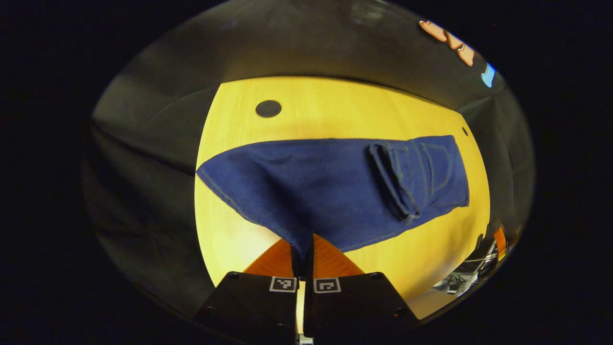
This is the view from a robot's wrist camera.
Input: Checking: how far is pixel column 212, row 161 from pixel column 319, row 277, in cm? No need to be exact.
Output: 24
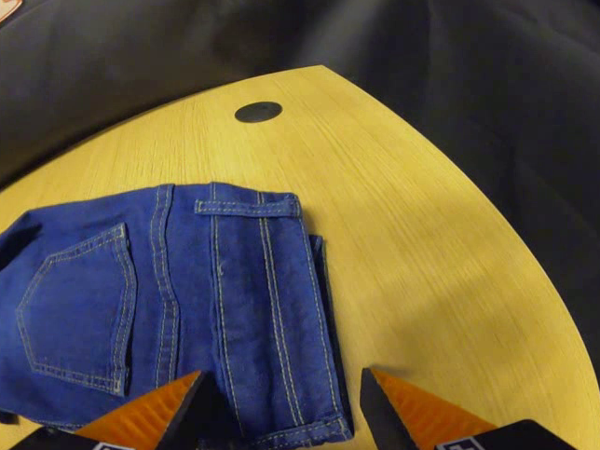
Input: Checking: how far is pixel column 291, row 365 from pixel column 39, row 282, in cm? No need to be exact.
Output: 20
